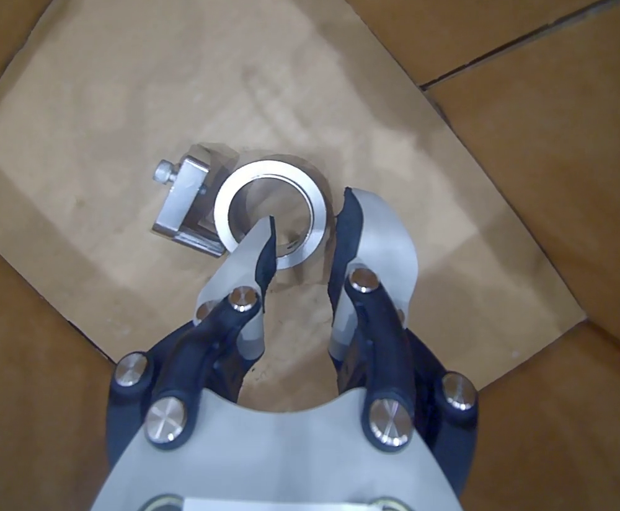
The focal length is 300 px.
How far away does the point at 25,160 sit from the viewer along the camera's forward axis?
0.130 meters

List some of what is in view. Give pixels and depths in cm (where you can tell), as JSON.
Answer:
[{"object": "box", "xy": [90, 87], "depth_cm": 11.8}, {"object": "metal ring", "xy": [270, 168]}]

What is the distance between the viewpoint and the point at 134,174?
0.434 feet

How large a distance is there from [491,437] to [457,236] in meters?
0.102

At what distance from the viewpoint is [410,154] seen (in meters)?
0.128

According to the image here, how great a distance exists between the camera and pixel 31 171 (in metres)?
0.132

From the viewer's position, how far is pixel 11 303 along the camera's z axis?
14.7 centimetres

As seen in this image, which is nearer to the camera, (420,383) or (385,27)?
(420,383)

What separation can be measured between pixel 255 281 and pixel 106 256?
0.103m

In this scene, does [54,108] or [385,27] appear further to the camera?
[54,108]

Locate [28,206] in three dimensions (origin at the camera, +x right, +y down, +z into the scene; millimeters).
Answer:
(-148, -24, 139)

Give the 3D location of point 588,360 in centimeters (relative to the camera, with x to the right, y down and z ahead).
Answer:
(13.4, 5.1, 14.6)

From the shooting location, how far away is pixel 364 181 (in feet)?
0.434

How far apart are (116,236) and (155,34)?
0.321ft

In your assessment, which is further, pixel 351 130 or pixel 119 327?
pixel 119 327

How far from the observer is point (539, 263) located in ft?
0.477

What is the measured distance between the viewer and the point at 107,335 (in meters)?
0.165

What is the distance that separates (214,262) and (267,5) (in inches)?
4.65
